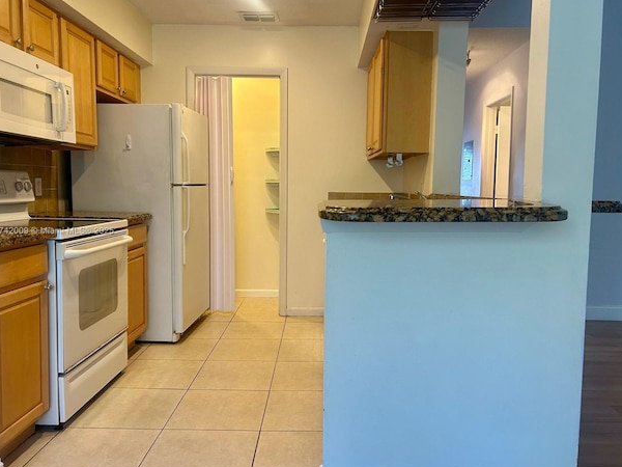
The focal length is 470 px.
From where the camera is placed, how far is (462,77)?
8.73 feet

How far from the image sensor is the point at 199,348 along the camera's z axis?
10.3 feet

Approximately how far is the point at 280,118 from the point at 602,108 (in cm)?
255

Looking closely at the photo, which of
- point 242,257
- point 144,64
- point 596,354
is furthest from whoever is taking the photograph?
point 242,257

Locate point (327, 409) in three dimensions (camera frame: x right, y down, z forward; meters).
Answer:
(0.05, 0.54, 1.42)

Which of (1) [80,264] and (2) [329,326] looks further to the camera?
(1) [80,264]

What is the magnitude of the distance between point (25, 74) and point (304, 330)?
2.40 metres

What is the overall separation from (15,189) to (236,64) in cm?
195

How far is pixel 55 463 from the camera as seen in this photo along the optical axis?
6.00ft

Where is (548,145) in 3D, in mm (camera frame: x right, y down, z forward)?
(709, -261, 1382)

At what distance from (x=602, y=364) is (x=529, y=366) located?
1.85m

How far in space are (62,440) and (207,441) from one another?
0.62 m

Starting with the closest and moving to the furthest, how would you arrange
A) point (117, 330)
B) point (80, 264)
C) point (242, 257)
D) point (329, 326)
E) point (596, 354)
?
point (329, 326) → point (80, 264) → point (117, 330) → point (596, 354) → point (242, 257)

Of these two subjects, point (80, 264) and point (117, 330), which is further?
point (117, 330)

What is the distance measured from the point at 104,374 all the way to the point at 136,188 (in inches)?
49.5

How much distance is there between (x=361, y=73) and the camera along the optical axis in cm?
377

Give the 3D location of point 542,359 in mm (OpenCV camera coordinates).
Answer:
(701, 381, 1406)

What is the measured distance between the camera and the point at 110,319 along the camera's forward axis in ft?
8.06

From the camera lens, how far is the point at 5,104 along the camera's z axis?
206cm

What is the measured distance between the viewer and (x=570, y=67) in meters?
1.37

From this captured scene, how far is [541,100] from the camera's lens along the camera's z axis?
1.40 meters

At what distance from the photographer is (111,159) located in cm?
312

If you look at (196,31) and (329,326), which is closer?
(329,326)
